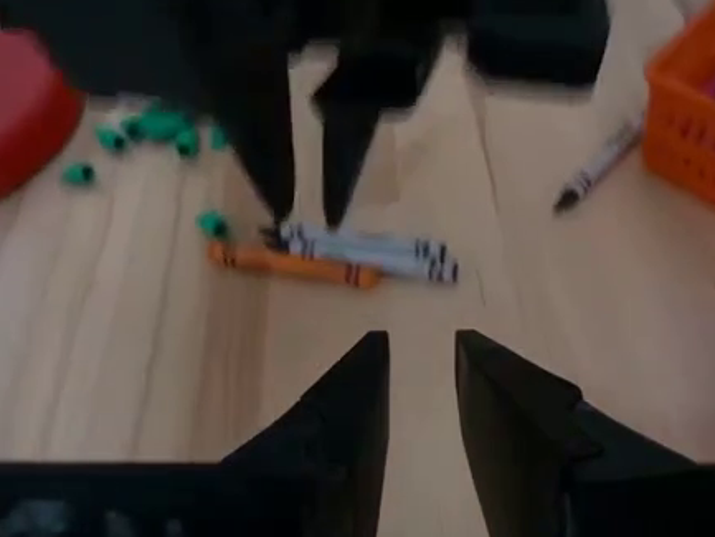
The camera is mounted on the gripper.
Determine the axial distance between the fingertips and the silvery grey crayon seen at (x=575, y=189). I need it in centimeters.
15.9 centimeters
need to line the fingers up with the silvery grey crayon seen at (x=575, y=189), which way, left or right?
right
